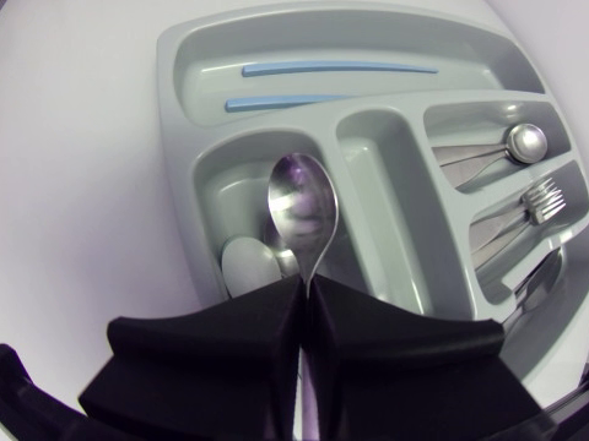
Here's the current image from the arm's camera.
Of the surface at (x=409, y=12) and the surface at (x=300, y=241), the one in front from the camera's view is the surface at (x=300, y=241).
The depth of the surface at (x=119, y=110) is 141 mm.
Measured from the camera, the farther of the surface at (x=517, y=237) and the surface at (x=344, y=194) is the surface at (x=517, y=237).
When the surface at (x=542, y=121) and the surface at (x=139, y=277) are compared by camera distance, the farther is the surface at (x=542, y=121).
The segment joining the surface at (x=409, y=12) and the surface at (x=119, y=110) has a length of 213 mm.
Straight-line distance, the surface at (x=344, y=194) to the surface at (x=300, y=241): 29 mm.
